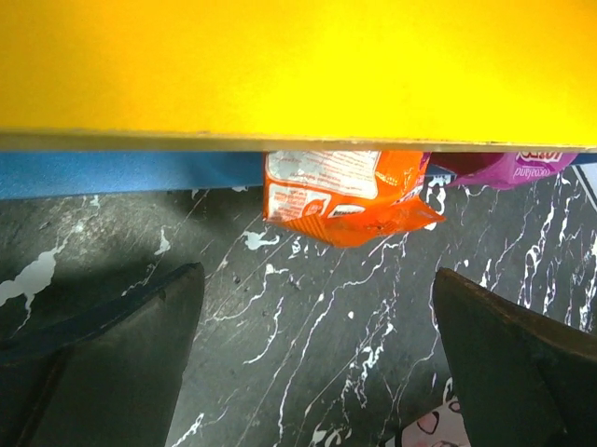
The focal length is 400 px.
What's the camera's distance to the orange packet at <345, 200>? Tell me briefly.
The orange packet at <345, 200> appears at a camera distance of 0.165 metres.
What's the camera's distance to the purple packet at <513, 168>? Tell me briefly.
The purple packet at <513, 168> appears at a camera distance of 0.233 metres.
What's the camera's distance to the point at <114, 122>? Tell me briefly.
The point at <114, 122> appears at a camera distance of 0.047 metres.
What's the camera's distance to the point at <190, 157>? Tell me briefly.
The point at <190, 157> appears at a camera distance of 0.187 metres.
What's the camera's distance to the point at <514, 24>? Tell me briefly.
The point at <514, 24> appears at a camera distance of 0.094 metres.
What's the camera's distance to the point at <185, 166>? Tell me briefly.
The point at <185, 166> appears at a camera distance of 0.186 metres.
